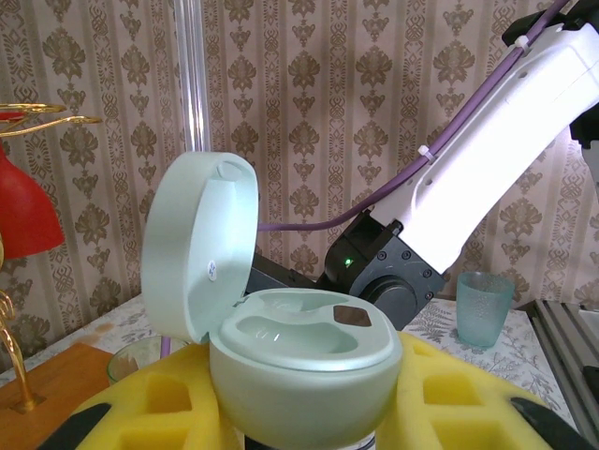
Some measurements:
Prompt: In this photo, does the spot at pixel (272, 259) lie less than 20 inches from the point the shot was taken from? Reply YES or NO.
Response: NO

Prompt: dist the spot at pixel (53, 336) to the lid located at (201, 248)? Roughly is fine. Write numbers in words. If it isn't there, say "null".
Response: Twenty-six inches

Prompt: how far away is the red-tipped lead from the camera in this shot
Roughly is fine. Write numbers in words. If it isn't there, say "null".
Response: null

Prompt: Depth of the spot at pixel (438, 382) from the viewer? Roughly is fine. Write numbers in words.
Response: Three inches

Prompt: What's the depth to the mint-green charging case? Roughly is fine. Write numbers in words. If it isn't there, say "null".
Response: Two inches

